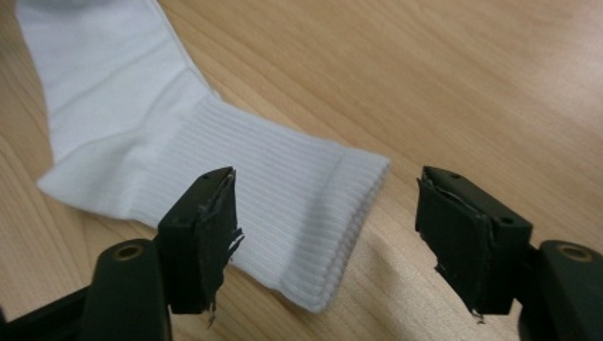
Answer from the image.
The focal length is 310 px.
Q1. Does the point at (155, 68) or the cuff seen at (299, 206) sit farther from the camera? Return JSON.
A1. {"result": "point at (155, 68)"}

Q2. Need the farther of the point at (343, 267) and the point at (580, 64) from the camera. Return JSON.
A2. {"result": "point at (580, 64)"}

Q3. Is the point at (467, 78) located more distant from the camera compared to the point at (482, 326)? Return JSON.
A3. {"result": true}

